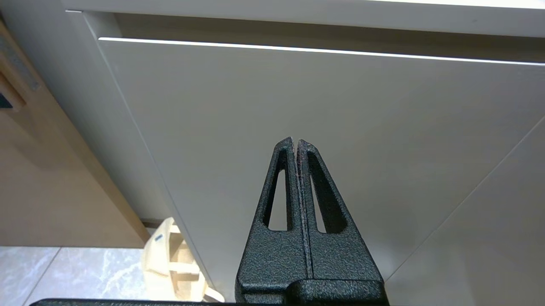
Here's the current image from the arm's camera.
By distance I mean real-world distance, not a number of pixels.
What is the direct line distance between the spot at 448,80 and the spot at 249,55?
5.7 inches

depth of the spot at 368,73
7.8 inches

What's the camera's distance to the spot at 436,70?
7.7 inches

